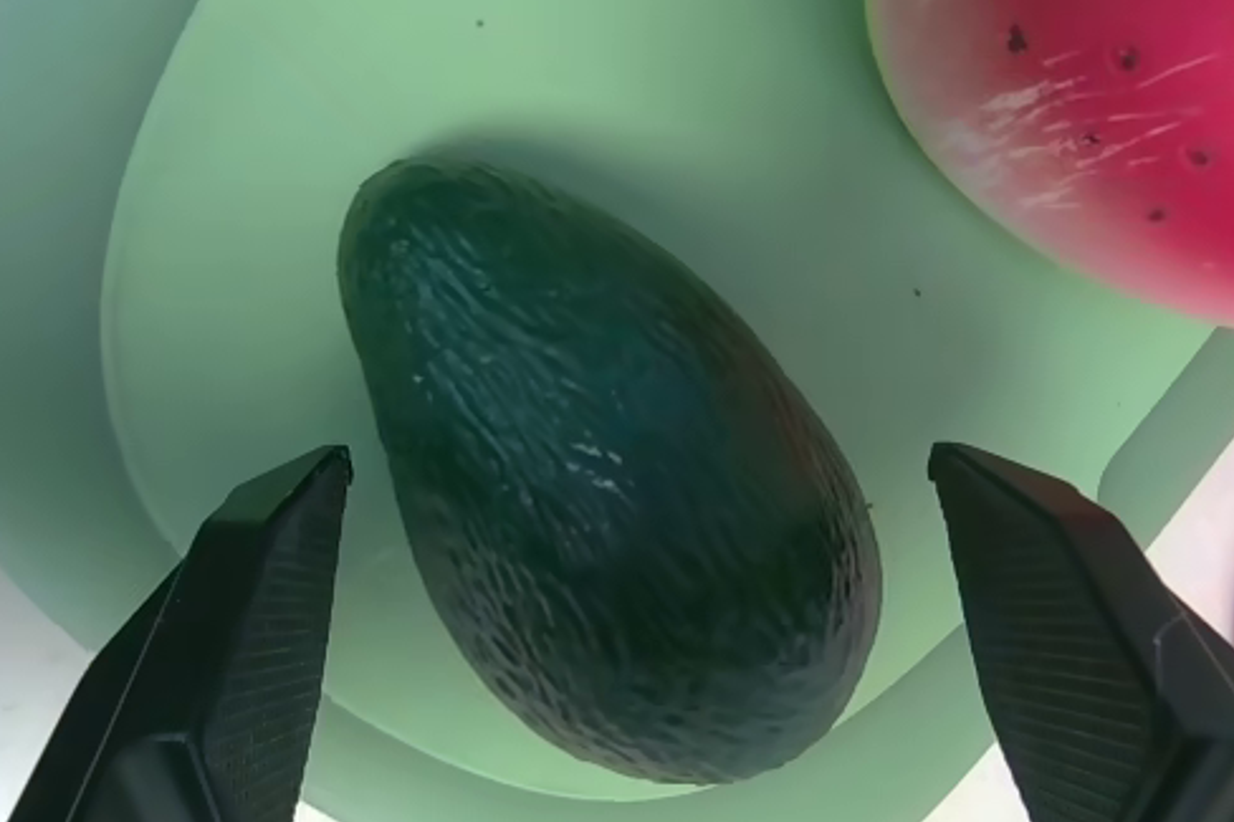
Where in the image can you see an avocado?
(613, 481)
